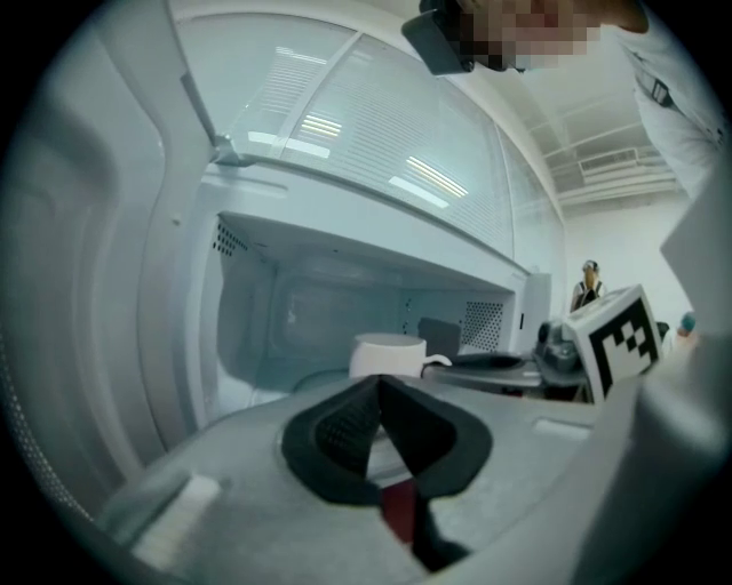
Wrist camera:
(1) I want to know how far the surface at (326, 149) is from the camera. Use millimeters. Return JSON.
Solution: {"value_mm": 437}
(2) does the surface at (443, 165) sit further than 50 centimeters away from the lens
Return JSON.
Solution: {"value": true}
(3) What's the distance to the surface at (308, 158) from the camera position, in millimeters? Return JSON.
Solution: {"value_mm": 416}
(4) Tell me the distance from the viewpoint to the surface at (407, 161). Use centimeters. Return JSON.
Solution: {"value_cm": 55.9}
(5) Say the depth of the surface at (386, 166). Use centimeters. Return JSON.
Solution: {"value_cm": 52.2}
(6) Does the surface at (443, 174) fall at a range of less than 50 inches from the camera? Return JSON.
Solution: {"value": true}
